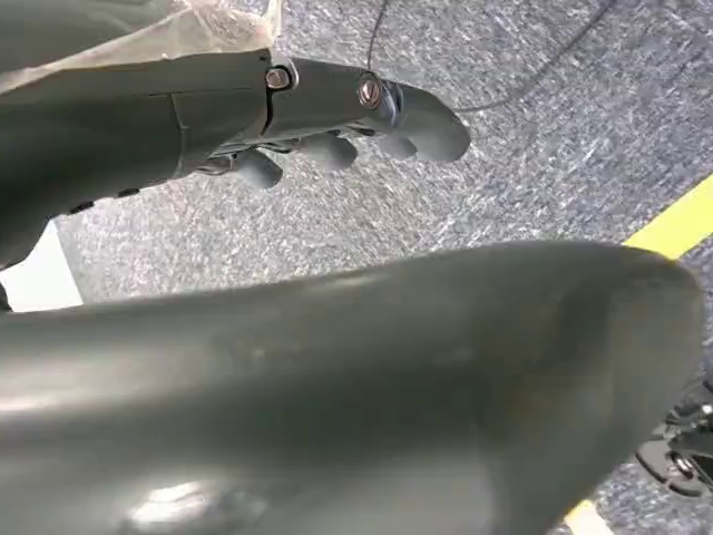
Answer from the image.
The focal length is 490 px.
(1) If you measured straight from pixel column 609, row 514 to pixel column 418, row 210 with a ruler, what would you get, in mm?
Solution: 401
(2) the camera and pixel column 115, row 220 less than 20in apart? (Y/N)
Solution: N
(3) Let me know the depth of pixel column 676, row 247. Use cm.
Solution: 47
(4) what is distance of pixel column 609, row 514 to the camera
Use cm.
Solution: 54
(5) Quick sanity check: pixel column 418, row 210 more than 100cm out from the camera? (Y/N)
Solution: N
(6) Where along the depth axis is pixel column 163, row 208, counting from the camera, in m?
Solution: 1.01
